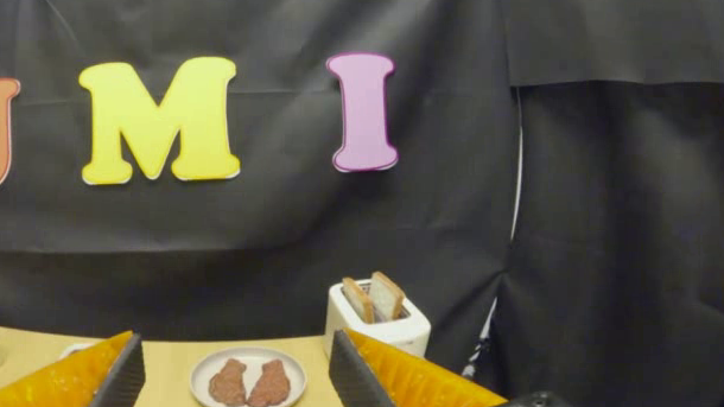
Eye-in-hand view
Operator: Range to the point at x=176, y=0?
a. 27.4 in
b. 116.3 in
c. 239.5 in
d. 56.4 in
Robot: a. 27.4 in
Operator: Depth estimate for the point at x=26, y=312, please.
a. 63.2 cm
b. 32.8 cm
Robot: a. 63.2 cm
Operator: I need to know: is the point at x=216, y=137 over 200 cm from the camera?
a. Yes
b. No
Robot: b. No
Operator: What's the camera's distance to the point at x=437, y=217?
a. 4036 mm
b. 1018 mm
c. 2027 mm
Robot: b. 1018 mm
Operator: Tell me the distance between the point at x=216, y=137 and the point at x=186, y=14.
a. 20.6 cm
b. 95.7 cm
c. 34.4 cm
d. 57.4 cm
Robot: c. 34.4 cm
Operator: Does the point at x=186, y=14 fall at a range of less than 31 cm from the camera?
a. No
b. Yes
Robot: a. No
